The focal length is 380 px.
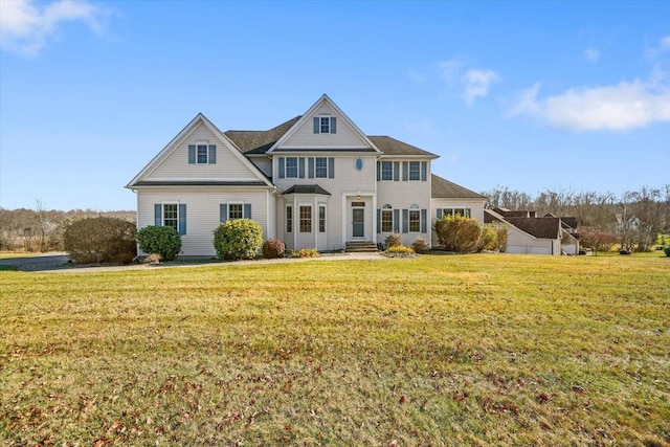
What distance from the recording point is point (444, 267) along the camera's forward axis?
51.9 feet

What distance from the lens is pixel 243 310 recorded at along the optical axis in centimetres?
876

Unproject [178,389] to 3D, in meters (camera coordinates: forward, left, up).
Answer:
(5.11, 2.13, -2.26)

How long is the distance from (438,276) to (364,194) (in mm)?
10499

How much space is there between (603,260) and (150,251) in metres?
23.3

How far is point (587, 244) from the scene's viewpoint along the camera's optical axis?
38562 mm

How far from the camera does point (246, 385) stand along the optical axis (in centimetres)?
523

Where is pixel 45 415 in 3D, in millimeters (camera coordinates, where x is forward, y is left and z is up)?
(4547, 3507, -2321)

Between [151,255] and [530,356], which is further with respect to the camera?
[151,255]

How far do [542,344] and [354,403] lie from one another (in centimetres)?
396

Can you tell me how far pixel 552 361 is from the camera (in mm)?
6016

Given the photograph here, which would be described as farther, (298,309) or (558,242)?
(558,242)

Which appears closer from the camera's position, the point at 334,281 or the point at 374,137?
the point at 334,281

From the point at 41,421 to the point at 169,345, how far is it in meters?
2.28

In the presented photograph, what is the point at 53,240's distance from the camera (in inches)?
1066

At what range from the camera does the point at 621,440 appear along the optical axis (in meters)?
4.10

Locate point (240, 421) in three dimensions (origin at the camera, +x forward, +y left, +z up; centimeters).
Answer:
(440, 111, -232)

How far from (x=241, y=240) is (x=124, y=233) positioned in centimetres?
594

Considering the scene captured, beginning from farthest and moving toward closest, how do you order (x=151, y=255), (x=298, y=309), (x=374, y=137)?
(x=374, y=137) > (x=151, y=255) > (x=298, y=309)

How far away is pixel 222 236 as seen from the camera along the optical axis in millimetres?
18062

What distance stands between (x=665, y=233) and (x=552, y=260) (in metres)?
40.5

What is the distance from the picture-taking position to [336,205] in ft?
75.5

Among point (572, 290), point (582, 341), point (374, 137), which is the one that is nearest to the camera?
point (582, 341)
